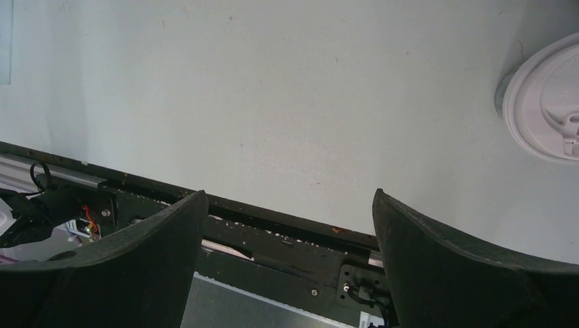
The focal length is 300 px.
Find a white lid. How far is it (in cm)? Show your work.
Position in the image: (541, 95)
Opposite edges: (541, 50), (541, 156)
Size in pixels = 156 − 50 = 106 px
Actual size ≈ 7.5 cm
Depth = focal length × actual size / size in pixels = 300 × 7.5 / 106 = 21.2 cm
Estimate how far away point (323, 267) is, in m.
0.416
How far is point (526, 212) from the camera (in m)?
0.314
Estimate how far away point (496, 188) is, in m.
0.318
